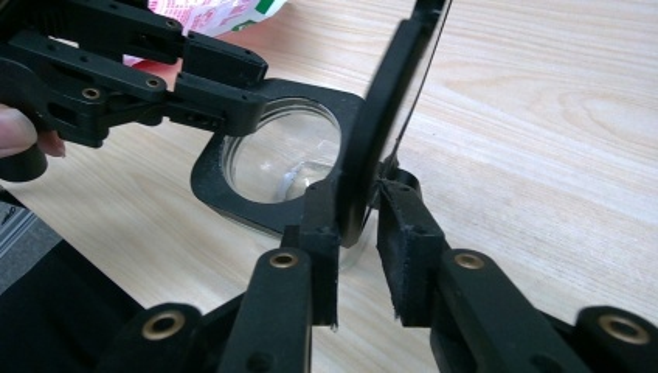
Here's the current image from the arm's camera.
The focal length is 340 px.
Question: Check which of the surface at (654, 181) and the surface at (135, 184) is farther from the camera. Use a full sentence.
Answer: Comparing how far the surface at (654, 181) and the surface at (135, 184) are from the camera, the farther is the surface at (135, 184).

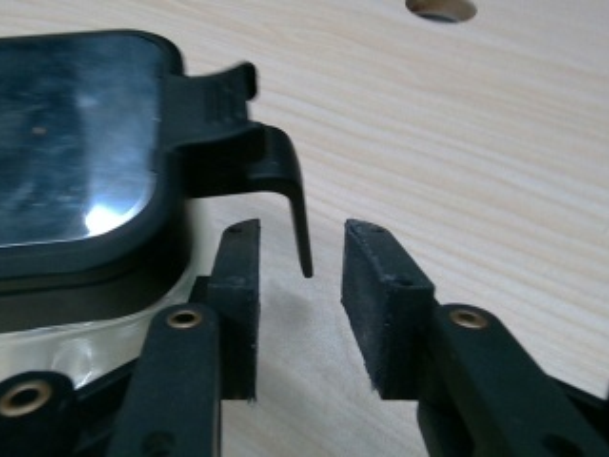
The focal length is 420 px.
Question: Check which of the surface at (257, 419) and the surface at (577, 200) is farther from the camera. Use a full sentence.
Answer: Comparing how far the surface at (257, 419) and the surface at (577, 200) are from the camera, the farther is the surface at (577, 200).

